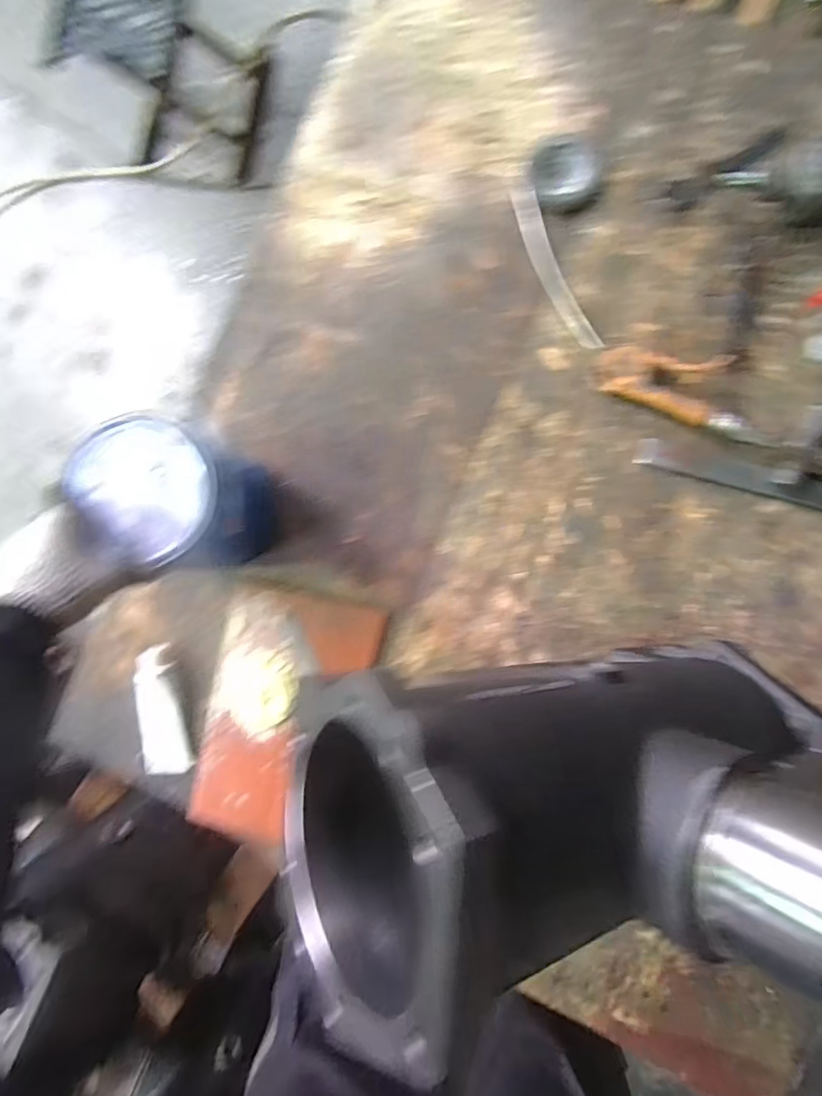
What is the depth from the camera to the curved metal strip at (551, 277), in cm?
59.9
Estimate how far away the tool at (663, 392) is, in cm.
56.3
